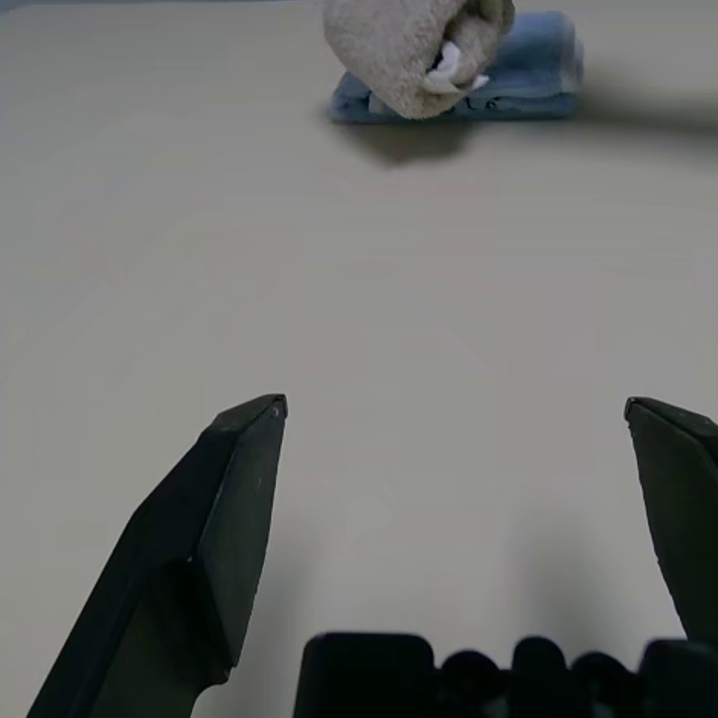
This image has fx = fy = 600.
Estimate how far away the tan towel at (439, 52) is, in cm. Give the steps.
True size ~ 9.9 cm
Endpoints: (336, 52), (496, 52)
Size in the image = 496 - 336 = 160 px
Depth = focal length * true size / size in the image = 600 * 9.9 / 160 = 37.1 cm
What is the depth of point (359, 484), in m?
0.211
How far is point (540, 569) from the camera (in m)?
0.180
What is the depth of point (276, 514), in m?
0.205
